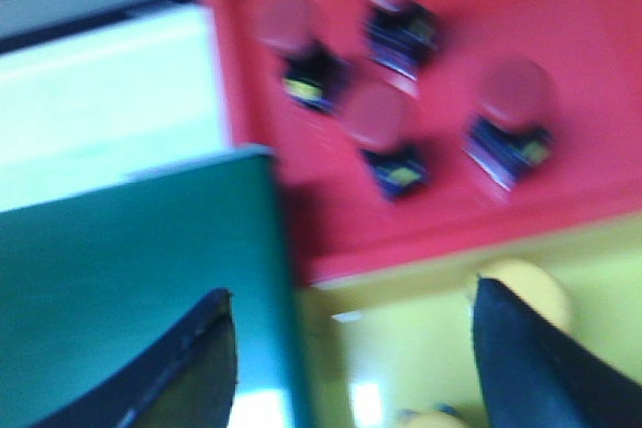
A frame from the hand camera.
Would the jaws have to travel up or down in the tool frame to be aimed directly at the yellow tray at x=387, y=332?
down

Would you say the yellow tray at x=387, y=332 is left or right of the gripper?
right

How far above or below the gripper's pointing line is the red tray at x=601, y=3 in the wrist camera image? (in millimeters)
52 millimetres up

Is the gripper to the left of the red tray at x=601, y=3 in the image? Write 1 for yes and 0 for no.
1

